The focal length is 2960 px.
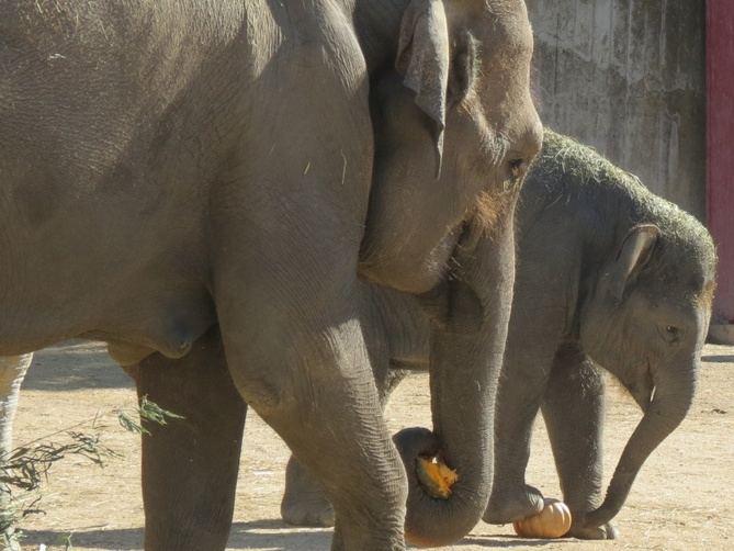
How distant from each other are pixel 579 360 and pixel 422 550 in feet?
6.86

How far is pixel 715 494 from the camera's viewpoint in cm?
1379

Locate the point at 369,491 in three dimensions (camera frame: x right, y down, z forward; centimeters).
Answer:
(1, 53, 725)

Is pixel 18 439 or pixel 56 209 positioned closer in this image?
pixel 56 209

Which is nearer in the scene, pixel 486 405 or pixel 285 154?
pixel 285 154

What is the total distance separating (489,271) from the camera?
8054mm

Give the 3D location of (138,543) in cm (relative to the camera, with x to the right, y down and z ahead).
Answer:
(-90, 105, 1161)

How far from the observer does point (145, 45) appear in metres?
6.42

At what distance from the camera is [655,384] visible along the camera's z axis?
12.6 metres

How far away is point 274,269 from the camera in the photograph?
6773 mm

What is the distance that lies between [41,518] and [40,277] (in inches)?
228

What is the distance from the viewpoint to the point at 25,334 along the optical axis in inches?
258

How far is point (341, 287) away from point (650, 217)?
604cm

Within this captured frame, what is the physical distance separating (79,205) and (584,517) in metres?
6.35

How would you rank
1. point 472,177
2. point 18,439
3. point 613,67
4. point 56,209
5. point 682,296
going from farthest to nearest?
point 613,67
point 18,439
point 682,296
point 472,177
point 56,209

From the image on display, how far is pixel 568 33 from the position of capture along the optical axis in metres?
23.2

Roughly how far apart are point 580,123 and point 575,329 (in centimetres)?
1070

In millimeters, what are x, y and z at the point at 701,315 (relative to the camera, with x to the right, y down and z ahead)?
(1429, 171, 12636)

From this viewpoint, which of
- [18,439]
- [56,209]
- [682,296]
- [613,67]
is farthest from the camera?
[613,67]

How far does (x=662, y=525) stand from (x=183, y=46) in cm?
654

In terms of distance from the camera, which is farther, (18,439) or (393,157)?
(18,439)

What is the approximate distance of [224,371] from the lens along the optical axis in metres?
7.99

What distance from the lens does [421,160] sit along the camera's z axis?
24.0ft
